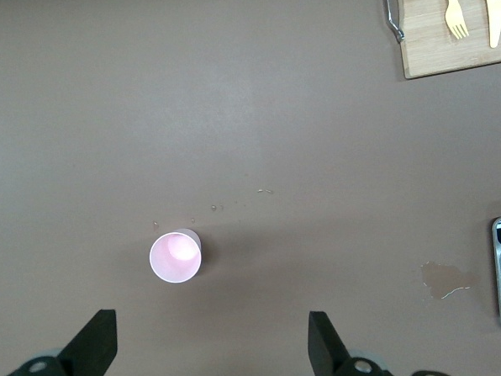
- remaining stroke from the fingertips to the pink cup (cm): 38.8
- sideways move to the pink cup (cm): left by 9.2
